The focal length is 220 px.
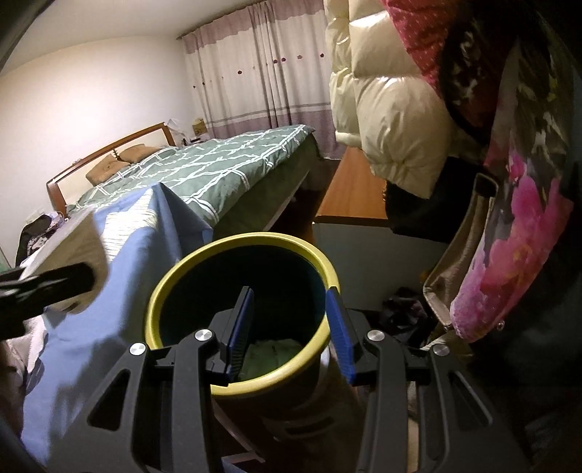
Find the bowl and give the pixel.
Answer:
[78, 247]

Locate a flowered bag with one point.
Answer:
[509,237]

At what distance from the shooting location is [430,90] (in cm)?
14.0

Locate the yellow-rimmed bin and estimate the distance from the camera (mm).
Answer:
(182,277), 291 mm

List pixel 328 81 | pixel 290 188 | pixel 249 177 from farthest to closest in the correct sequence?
pixel 328 81, pixel 290 188, pixel 249 177

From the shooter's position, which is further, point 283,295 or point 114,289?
point 283,295

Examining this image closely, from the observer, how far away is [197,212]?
0.758 metres

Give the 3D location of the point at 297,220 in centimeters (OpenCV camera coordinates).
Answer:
(7.0, -13.7, 174.8)

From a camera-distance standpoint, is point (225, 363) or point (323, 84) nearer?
point (225, 363)

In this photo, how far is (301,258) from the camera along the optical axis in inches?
11.45

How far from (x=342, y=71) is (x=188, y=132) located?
358.2cm

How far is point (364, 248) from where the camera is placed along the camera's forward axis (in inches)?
22.97

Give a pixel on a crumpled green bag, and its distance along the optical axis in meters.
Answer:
(273, 351), 0.379 meters

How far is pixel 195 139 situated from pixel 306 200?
91.04 inches

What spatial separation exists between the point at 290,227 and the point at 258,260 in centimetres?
136.0

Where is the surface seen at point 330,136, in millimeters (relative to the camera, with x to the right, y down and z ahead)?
(524, -1283, 2603)

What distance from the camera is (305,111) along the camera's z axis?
253.5 cm

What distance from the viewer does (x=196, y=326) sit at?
298 millimetres

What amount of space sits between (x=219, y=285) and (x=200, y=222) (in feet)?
0.956

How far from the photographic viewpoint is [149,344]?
0.183 meters

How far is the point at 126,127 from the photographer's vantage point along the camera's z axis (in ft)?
6.682
